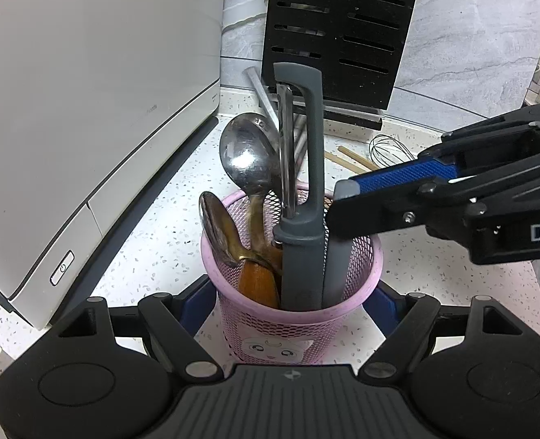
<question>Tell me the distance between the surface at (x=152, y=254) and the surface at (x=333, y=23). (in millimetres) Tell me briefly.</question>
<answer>306 mm or so.</answer>
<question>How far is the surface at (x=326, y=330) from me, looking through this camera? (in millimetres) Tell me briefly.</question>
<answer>About 124 mm from the camera.</answer>
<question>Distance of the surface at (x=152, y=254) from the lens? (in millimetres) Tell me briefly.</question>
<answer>Approximately 255 mm.</answer>
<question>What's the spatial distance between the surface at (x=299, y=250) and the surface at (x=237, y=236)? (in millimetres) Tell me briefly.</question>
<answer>My estimate is 40 mm.</answer>
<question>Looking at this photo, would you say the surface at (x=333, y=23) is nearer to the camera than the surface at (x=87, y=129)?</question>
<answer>no</answer>
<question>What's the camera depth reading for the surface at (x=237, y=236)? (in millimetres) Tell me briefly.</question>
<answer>I'd estimate 151 mm.</answer>
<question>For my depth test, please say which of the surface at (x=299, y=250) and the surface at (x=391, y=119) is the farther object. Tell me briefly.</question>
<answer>The surface at (x=391, y=119) sits farther back.</answer>
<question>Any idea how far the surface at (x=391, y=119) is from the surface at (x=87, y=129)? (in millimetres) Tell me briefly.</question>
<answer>I get 381 mm.</answer>
